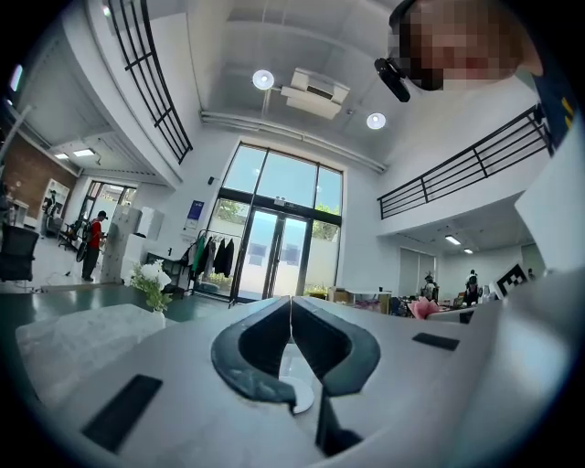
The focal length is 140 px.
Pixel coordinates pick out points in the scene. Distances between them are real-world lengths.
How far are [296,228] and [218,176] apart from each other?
250.7 cm

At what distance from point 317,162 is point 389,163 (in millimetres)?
2720

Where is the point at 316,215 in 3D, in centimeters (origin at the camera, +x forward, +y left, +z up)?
(393.7, -72.1, 47.0)

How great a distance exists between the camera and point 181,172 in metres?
2.714

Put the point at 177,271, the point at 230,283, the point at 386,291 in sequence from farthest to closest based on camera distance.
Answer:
the point at 386,291 → the point at 230,283 → the point at 177,271

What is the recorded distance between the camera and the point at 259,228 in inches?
138.31

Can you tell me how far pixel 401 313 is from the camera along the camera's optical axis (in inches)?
124.49

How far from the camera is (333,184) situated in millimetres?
4430

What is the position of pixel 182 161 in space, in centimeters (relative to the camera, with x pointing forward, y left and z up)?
(292.1, 300.1, 192.2)

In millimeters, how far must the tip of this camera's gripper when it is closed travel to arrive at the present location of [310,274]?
3669

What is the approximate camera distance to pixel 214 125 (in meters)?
3.393

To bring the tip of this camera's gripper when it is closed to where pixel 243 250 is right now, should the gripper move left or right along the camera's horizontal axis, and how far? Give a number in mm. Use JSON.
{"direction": "left", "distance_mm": 1210}

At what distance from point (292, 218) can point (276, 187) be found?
1.023 meters

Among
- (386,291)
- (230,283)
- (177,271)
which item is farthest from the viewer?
(386,291)

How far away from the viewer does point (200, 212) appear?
113.49 inches

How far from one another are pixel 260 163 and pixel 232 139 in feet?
3.762

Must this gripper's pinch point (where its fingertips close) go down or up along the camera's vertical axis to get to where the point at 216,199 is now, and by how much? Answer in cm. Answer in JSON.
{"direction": "up", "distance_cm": 87.2}

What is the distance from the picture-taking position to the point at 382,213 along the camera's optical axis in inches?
163.30

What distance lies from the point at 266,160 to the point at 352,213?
312.3cm

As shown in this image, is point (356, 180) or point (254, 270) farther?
point (356, 180)

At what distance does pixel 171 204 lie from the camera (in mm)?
2705

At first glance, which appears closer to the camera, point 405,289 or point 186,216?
point 186,216

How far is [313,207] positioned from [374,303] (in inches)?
121.82

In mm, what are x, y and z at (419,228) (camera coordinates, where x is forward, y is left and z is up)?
(2806, -3296, 84)

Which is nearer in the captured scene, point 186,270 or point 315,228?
point 186,270

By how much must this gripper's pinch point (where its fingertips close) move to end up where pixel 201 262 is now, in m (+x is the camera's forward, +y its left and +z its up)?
(2.358, 1.852, -0.591)

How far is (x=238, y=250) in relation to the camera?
319.6 cm
